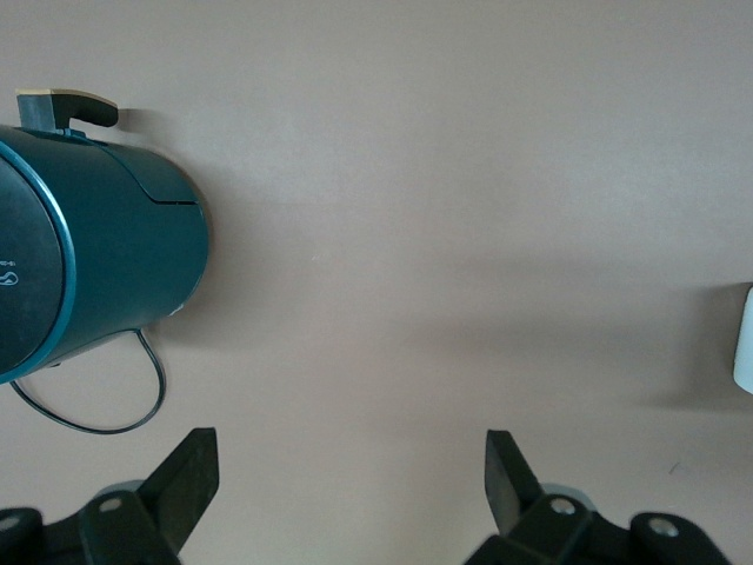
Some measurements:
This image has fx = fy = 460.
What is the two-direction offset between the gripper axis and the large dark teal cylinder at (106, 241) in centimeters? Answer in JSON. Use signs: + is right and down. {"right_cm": -22.5, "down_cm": -8.1}
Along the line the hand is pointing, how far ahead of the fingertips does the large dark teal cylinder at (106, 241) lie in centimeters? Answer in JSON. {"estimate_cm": 23.2}
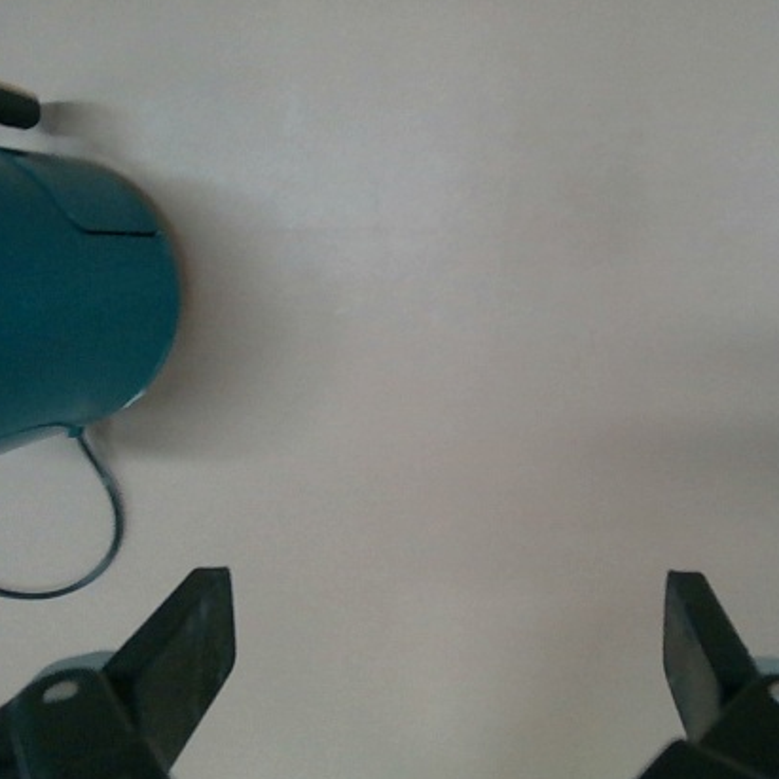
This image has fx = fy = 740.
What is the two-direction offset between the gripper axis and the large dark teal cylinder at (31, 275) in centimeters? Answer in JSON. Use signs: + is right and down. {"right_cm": -27.6, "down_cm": -7.8}
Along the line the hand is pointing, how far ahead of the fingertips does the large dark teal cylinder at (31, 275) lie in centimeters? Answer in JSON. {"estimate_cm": 29.3}
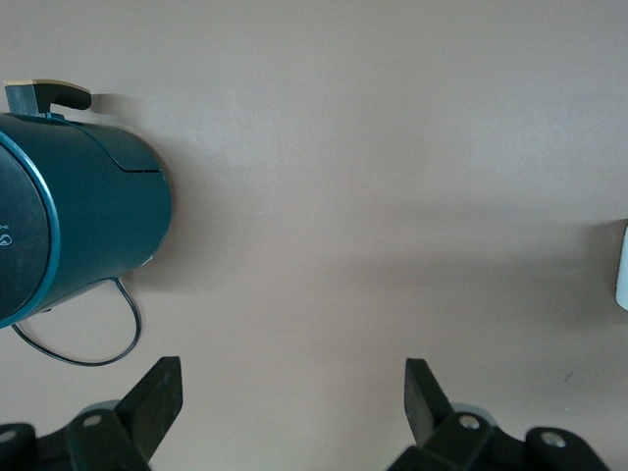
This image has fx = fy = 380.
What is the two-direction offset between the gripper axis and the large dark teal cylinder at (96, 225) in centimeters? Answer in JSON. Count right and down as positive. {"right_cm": -22.6, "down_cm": -5.6}
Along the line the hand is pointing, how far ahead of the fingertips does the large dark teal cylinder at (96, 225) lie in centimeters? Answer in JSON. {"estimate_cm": 24.6}
